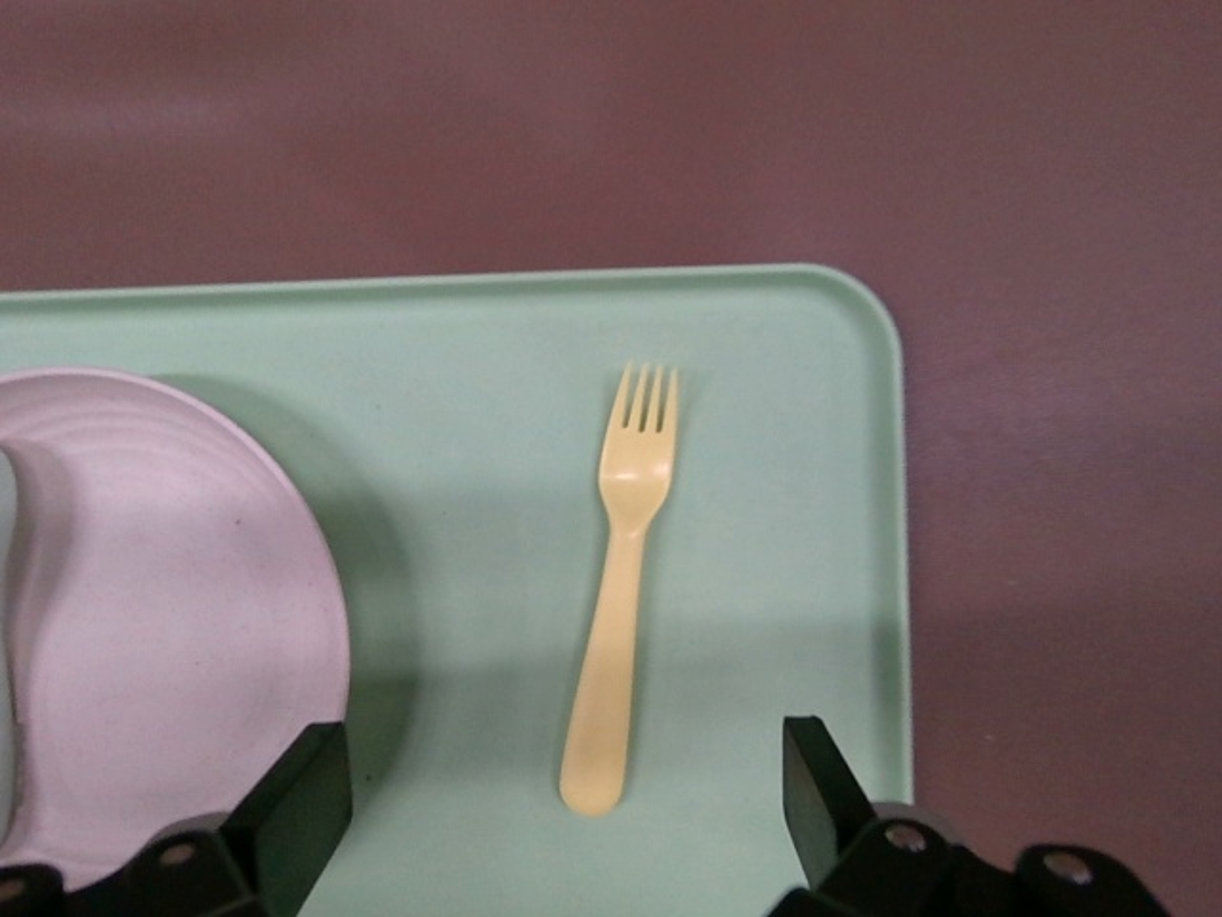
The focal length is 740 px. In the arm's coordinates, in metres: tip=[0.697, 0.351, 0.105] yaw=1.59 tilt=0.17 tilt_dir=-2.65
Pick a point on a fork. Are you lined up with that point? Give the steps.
Fork: at (638, 447)
Spot straight below the gripper: (602, 644)
Error right in the picture ≈ 0.012 m
Error up in the picture ≈ 0.068 m
Picture right, in the arm's axes = (cos(yaw), sin(yaw)) = (cos(1.59), sin(1.59)) = (-0.019, 1.000)
Picture up, in the arm's axes = (-sin(yaw), cos(yaw)) = (-1.000, -0.019)
Move = error right × picture right + error up × picture up = 0.012 × (-0.019, 1.000) + 0.068 × (-1.000, -0.019) = (-0.068, 0.011) m
Target = tip + move = (0.697, 0.351) + (-0.068, 0.011) = (0.629, 0.362) m
Distance to move = √((-0.068)² + 0.011²) = 0.069 m
Lined up (within 0.02 m)? 0.069 ≥ 0.02, so no
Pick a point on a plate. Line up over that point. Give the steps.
Plate: at (176, 621)
Spot straight below the gripper: (602, 644)
Error right in the picture ≈ -0.152 m
Error up in the picture ≈ 0.008 m
Picture right, in the arm's axes = (cos(yaw), sin(yaw)) = (cos(1.59), sin(1.59)) = (-0.019, 1.000)
Picture up, in the arm's axes = (-sin(yaw), cos(yaw)) = (-1.000, -0.019)
Move = error right × picture right + error up × picture up = -0.152 × (-0.019, 1.000) + 0.008 × (-1.000, -0.019) = (-0.005, -0.152) m
Target = tip + move = (0.697, 0.351) + (-0.005, -0.152) = (0.692, 0.199) m
Distance to move = √((-0.005)² + (-0.152)²) = 0.152 m
Lined up to begin with (within 0.02 m)? 0.152 ≥ 0.02, so no
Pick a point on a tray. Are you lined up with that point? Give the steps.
Tray: at (430, 409)
Spot straight below the gripper: (602, 644)
Error right in the picture ≈ -0.061 m
Error up in the picture ≈ 0.082 m
Picture right, in the arm's axes = (cos(yaw), sin(yaw)) = (cos(1.59), sin(1.59)) = (-0.019, 1.000)
Picture up, in the arm's axes = (-sin(yaw), cos(yaw)) = (-1.000, -0.019)
Move = error right × picture right + error up × picture up = -0.061 × (-0.019, 1.000) + 0.082 × (-1.000, -0.019) = (-0.081, -0.063) m
Target = tip + move = (0.697, 0.351) + (-0.081, -0.063) = (0.616, 0.288) m
Distance to move = √((-0.081)² + (-0.063)²) = 0.103 m
Lined up (within 0.02 m)? 0.103 ≥ 0.02, so no
